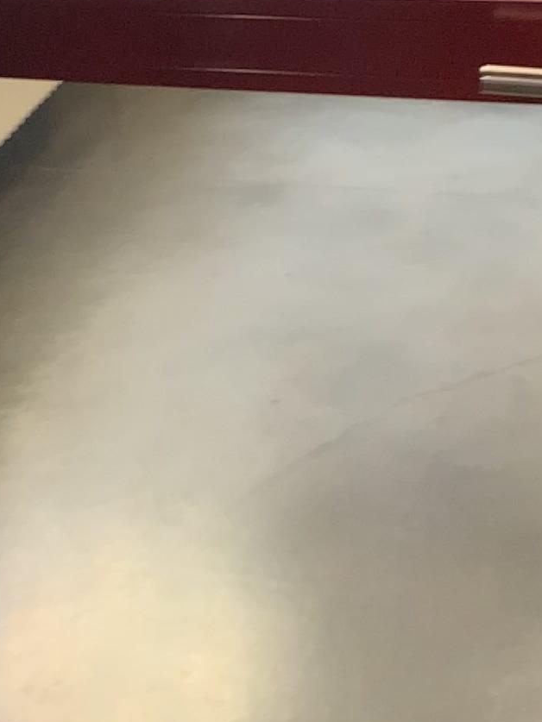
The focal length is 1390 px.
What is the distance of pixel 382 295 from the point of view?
2.94 metres

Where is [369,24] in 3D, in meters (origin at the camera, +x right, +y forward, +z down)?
(0.08, 1.16, -0.29)

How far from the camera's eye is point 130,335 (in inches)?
111

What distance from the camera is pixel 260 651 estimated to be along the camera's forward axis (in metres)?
2.06

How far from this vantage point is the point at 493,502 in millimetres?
2353

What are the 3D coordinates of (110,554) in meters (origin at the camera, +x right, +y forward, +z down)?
(-0.26, 2.25, 0.31)

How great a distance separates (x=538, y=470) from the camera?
7.96 feet

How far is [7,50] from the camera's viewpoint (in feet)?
4.08

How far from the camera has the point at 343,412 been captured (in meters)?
2.59

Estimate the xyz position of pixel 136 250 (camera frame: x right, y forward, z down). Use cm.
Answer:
(-30, 313, -25)

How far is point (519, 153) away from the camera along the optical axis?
11.5ft

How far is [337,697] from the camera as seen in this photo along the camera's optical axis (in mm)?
1983
